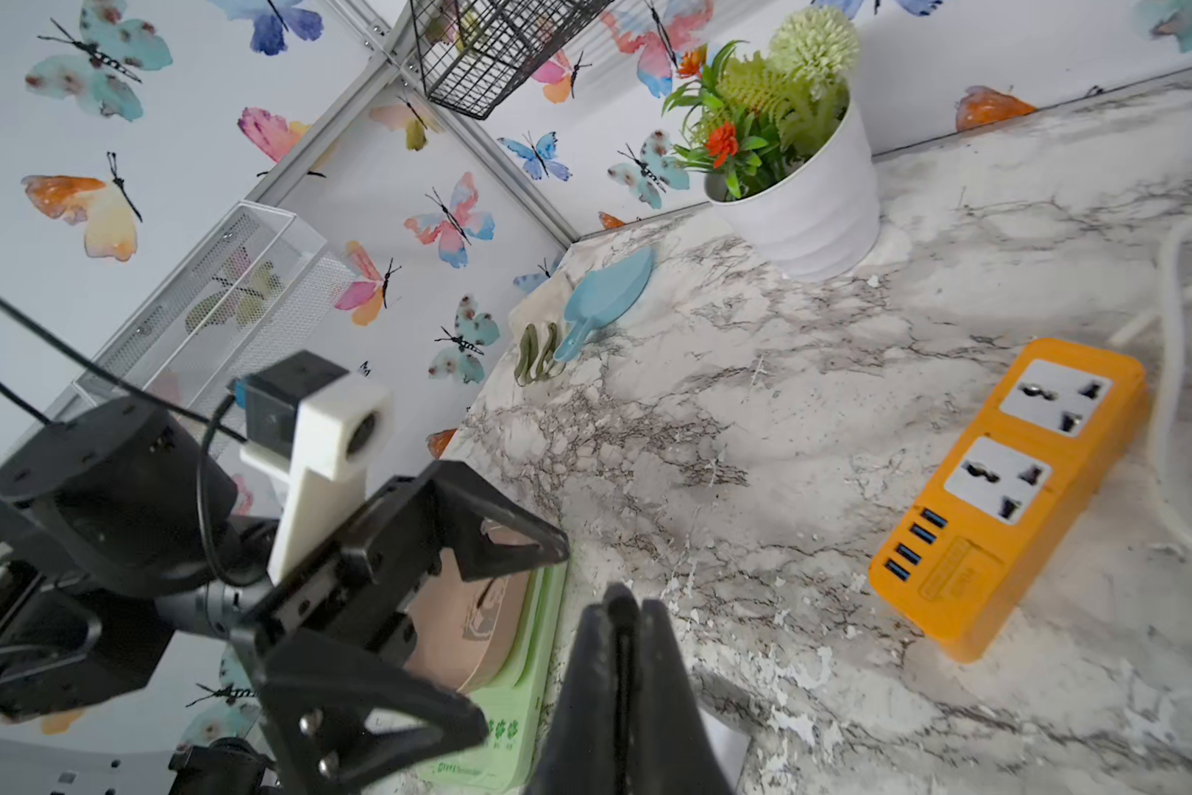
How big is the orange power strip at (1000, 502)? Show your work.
Actual span: about 15.7 cm
Edges: (915, 624), (1107, 350)
Span in the image = sqrt((1107 - 915)^2 + (624 - 350)^2) = 335 px
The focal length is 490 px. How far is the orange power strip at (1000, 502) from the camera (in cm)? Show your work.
Depth = focal length * actual span / span in the image = 490 * 15.7 / 335 = 23.0 cm
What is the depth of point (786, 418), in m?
0.382
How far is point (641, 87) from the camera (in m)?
0.601
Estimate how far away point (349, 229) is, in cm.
74.8
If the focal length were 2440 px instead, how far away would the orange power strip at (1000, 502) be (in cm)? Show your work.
Depth = focal length * actual span / span in the image = 2440 * 15.7 / 335 = 114.4 cm
